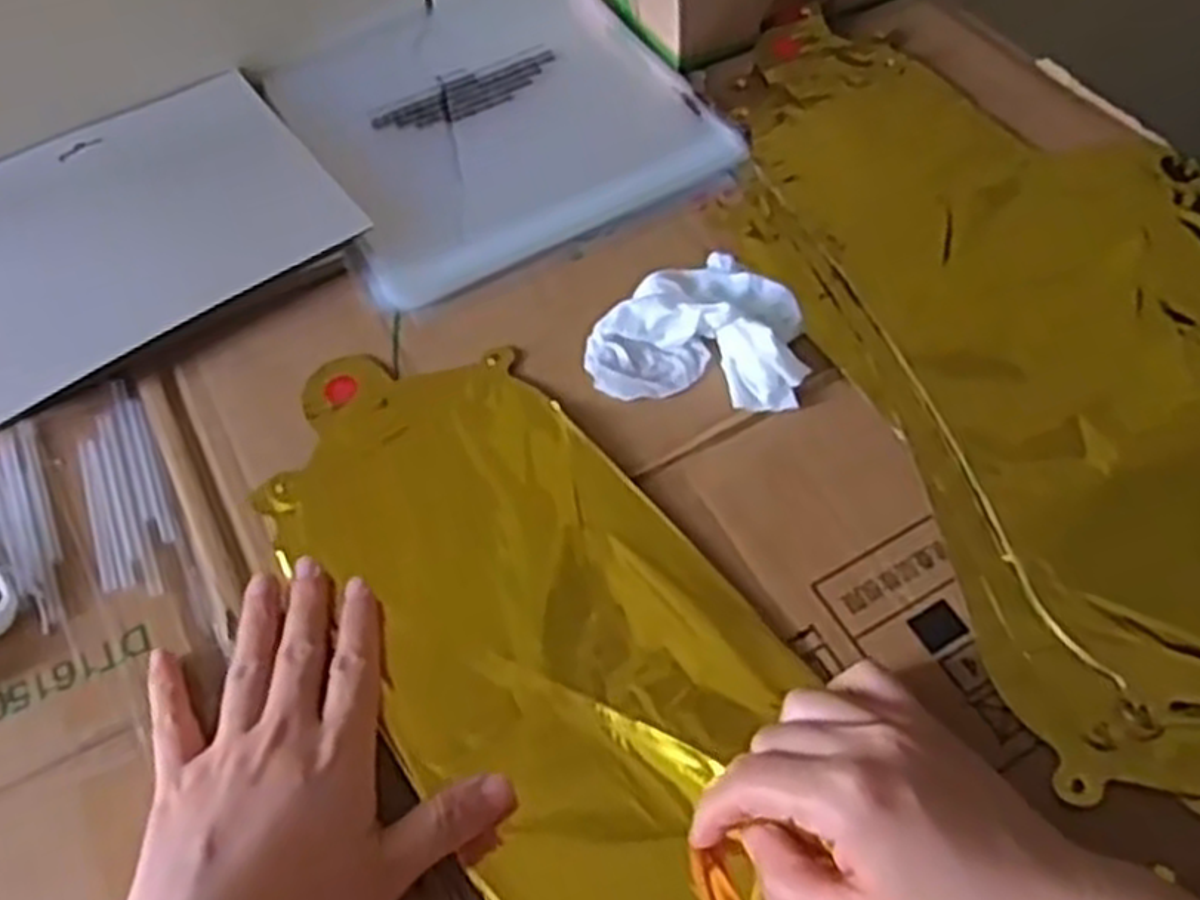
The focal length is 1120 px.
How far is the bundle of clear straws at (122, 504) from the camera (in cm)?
48.8
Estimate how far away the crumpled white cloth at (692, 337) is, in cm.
50.6
